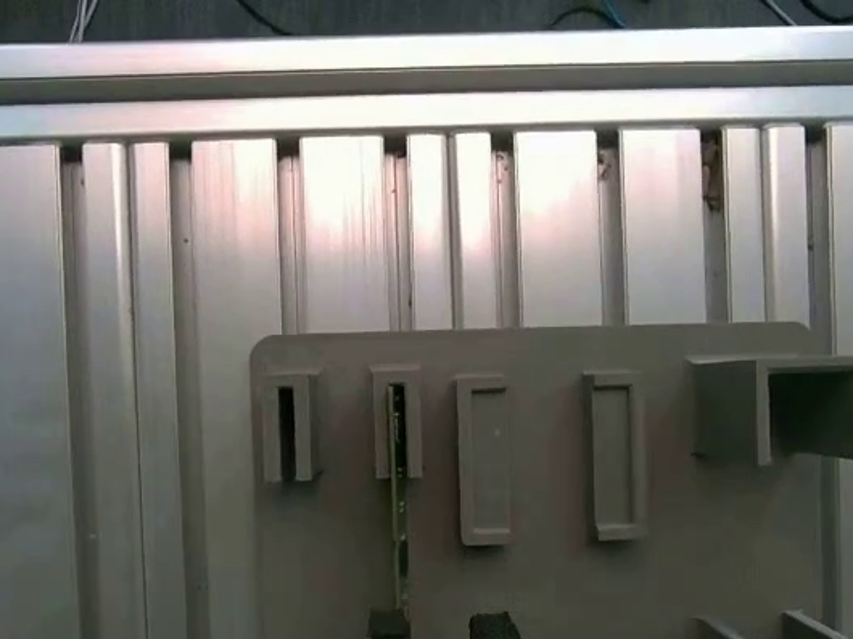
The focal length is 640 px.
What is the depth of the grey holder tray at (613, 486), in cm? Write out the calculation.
True size: about 20.5 cm
Edges: (259, 555), (819, 540)
Apparent size = sqrt((819 - 259)^2 + (555 - 540)^2) = 560 px
Depth = focal length * true size / apparent size = 640 * 20.5 / 560 = 23.4 cm
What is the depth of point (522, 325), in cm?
23.5
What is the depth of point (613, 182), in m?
0.241
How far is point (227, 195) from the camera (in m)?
0.235
